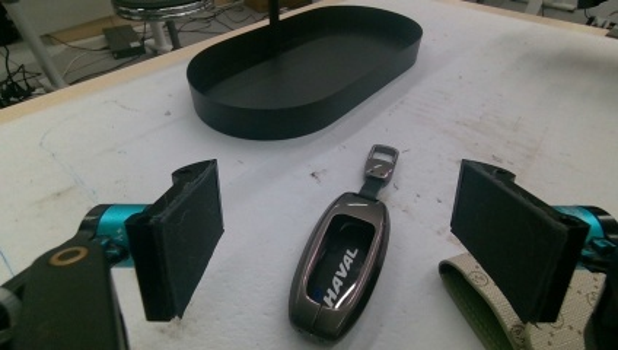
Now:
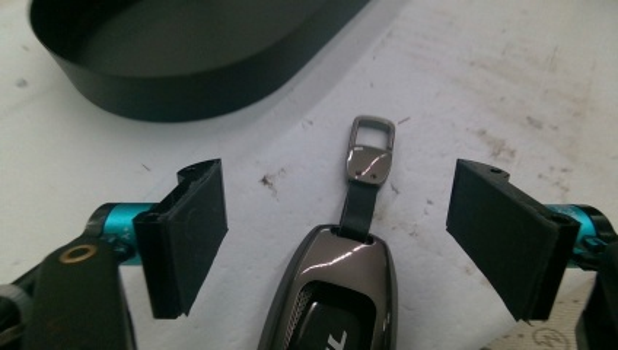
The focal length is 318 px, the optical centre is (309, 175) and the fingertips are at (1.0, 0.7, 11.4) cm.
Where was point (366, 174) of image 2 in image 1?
[377, 173]
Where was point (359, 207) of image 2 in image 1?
[371, 187]
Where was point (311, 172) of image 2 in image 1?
[342, 173]
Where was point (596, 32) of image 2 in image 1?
[551, 110]
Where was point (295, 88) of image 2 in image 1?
[335, 127]
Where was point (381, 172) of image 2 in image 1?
[386, 173]
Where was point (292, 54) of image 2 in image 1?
[336, 106]
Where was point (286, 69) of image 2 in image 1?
[331, 115]
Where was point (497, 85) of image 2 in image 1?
[474, 136]
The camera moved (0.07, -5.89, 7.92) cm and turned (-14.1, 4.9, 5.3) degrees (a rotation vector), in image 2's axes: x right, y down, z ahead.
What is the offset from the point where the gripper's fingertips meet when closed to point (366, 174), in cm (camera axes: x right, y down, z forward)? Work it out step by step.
In image 1: (377, 173)
Lens distortion: small
With the camera's turn undone = (377, 173) rotated by (14.1, -4.9, -5.3) degrees = (347, 88)
Disparity in y = 88 - 174 = -86 px
Pixels from centre = 88 - 175 = -87 px
Depth = (focal length * move down - pixels from centre * move ahead) / disparity = (318 * (-5.89) - (-87) * 7.92) / (-86) = (-1873.02 - (-689.04)) / (-86) = -1183.98 / (-86) = 13.8 cm
Right of the camera = (x - centre x) * depth / focal length = (366 - 309) * 13.8 / 318 = 2.5 cm
Down from the camera = (y - centre y) * depth / focal length = (174 - 175) * 13.8 / 318 = 0.0 cm
From the fingertips = (right, down, depth) - fingertips = (2.5, 0.0, 13.8) - (1.0, 0.7, 11.4) = (1.5, -0.7, 2.4) cm
Between the fingers? no
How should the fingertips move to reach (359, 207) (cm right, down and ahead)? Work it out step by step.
In image 1: (371, 187)
Lens distortion: small
With the camera's turn undone = (371, 187) rotated by (14.1, -4.9, -5.3) degrees = (341, 104)
Disparity in y = 104 - 207 = -103 px
Pixels from centre = 104 - 175 = -71 px
Depth = (focal length * move down - pixels from centre * move ahead) / disparity = (318 * (-5.89) - (-71) * 7.92) / (-103) = (-1873.02 - (-562.32)) / (-103) = -1310.7 / (-103) = 12.7 cm
Right of the camera = (x - centre x) * depth / focal length = (359 - 309) * 12.7 / 318 = 2.0 cm
Down from the camera = (y - centre y) * depth / focal length = (207 - 175) * 12.7 / 318 = 1.3 cm
From the fingertips = (right, down, depth) - fingertips = (2.0, 1.3, 12.7) - (1.0, 0.7, 11.4) = (1.0, 0.6, 1.3) cm
Between the fingers? maybe
